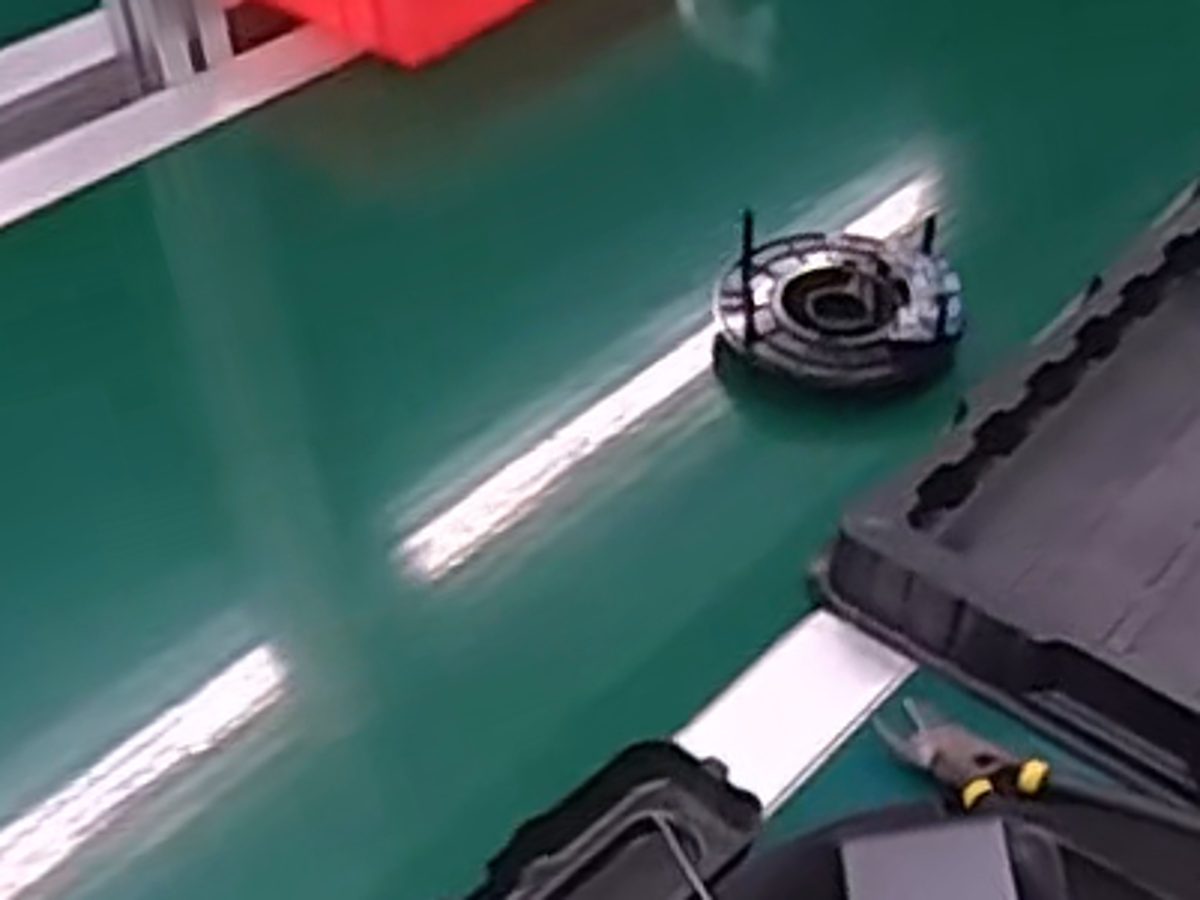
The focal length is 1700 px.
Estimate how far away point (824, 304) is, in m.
0.704
